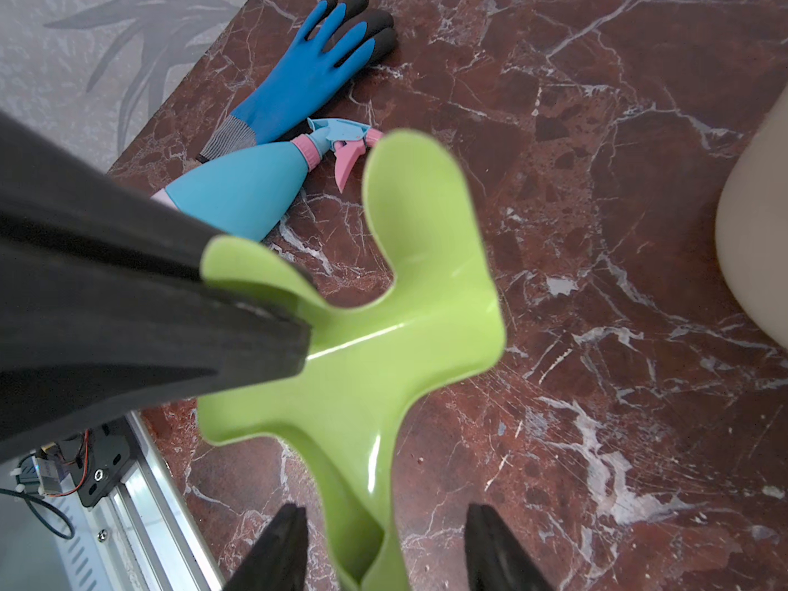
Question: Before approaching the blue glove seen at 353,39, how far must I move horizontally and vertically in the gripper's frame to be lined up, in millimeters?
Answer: left: 35; up: 143

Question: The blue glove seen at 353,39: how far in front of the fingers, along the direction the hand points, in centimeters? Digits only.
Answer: 39.6

